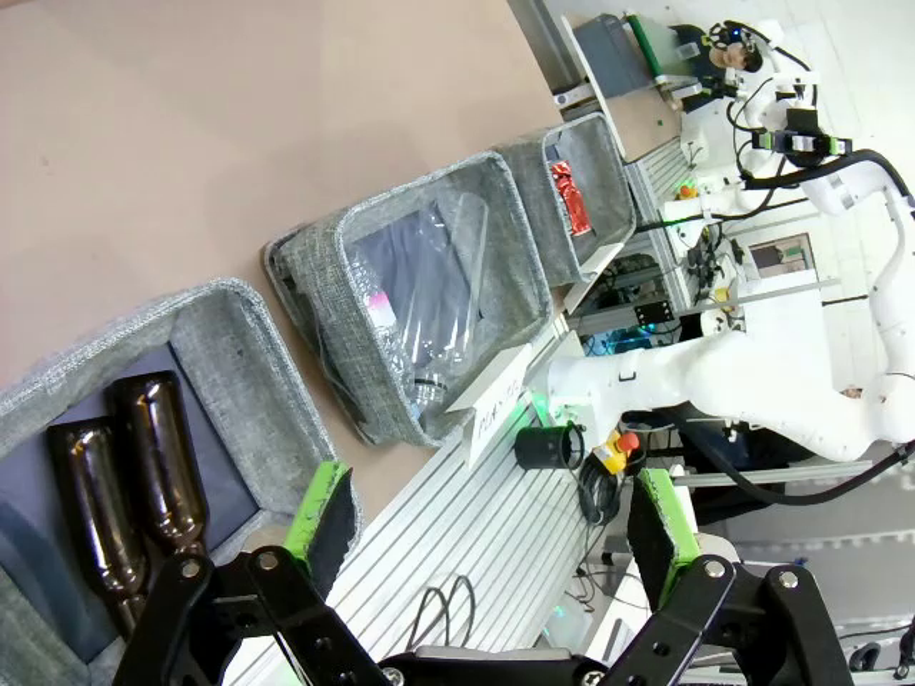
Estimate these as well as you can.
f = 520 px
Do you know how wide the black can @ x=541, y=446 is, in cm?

7.2

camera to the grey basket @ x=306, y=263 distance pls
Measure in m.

0.407

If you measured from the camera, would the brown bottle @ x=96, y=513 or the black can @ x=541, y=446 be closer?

brown bottle

